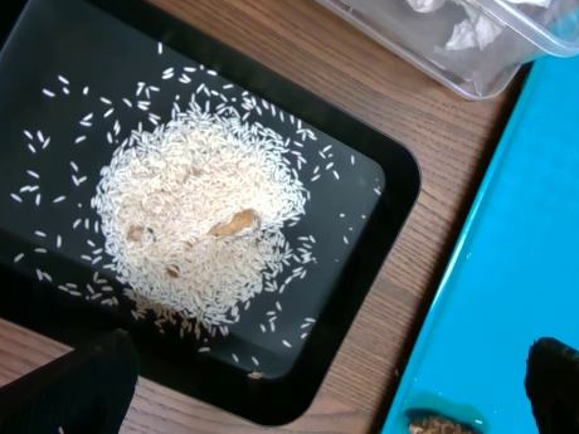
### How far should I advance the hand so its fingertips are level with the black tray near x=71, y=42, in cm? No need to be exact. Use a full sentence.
Along where the gripper points, the separation between its tips and the black tray is 19 cm.

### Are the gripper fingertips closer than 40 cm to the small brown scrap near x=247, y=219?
yes

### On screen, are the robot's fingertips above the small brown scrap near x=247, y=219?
No.

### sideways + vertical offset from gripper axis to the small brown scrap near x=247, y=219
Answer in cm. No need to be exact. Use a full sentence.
Aligning the claw with the small brown scrap near x=247, y=219 in the tool frame takes 5 cm left and 5 cm down.

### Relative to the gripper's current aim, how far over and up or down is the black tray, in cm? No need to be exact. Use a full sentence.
Relative to where the gripper currently aims, the black tray lies 16 cm left and 6 cm up.

